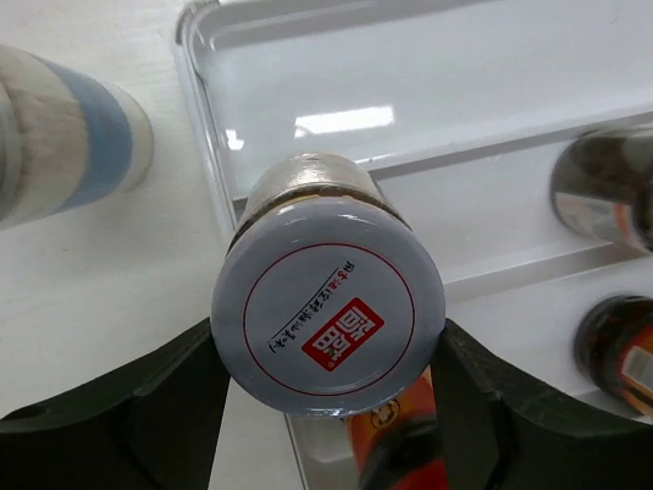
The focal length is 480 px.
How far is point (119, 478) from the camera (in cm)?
7.7
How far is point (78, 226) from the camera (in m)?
0.256
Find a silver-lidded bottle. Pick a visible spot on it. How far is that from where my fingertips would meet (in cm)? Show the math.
Where the fingertips would meet: pixel (331, 327), depth: about 14.9 cm
Silver-lidded bottle: pixel (328, 306), depth: about 12.1 cm
Forward = object depth - fingertip depth = 12.1 - 14.9 = -2.8 cm
Right of the fingertips: about 0.0 cm
Down from the fingertips: about -0.9 cm
Distance = sqrt(forward^2 + right^2 + down^2) = sqrt((-2.8)^2 + 0.0^2 + (-0.9)^2) = 2.9 cm
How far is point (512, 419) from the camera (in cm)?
7.5
